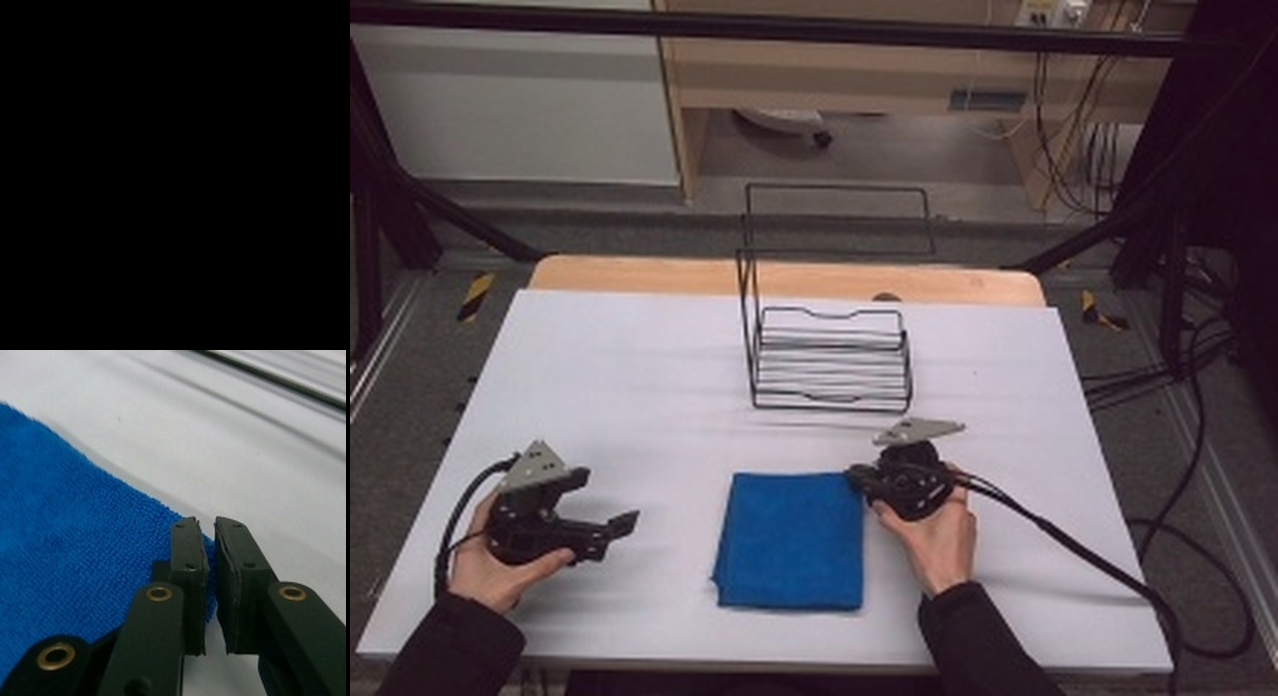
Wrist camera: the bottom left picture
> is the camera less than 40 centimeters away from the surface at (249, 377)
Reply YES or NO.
YES
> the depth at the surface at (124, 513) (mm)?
Close to 111 millimeters.
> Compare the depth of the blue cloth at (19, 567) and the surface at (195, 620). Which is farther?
The blue cloth at (19, 567), I'd say.
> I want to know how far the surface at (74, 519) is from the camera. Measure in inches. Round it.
It's 5 inches away.
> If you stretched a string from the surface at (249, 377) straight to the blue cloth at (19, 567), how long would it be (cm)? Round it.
I get 15 centimeters.
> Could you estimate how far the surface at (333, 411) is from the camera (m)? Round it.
Depth: 0.16 meters.
